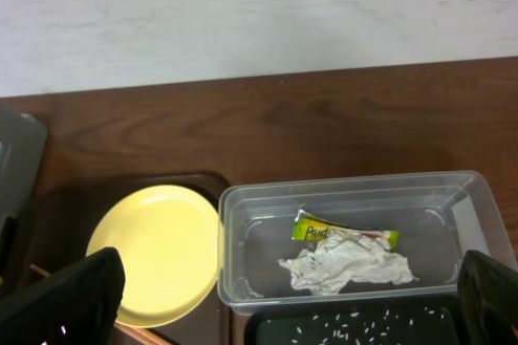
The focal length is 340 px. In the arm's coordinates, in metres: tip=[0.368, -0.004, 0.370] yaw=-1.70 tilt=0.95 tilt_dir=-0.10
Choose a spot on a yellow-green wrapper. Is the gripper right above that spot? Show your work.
Yellow-green wrapper: pixel (311, 225)
Where the gripper would land: (299, 334)
Gap right in the picture: about 0.019 m
Gap up in the picture: about 0.133 m
Picture right, in the arm's axes = (cos(yaw), sin(yaw)) = (cos(-1.70), sin(-1.70)) = (-0.129, -0.992)
Picture up, in the arm's axes = (-sin(yaw), cos(yaw)) = (0.992, -0.129)
Move = gap right * picture right + gap up * picture up = 0.019 * (-0.129, -0.992) + 0.133 * (0.992, -0.129) = (0.129, -0.036) m
Target = tip + move = (0.368, -0.004) + (0.129, -0.036) = (0.497, -0.040) m
Length of the move = sqrt(0.129^2 + (-0.036)^2) = 0.134 m
Lined up (within 0.02 m)? 0.134 >= 0.02, so no
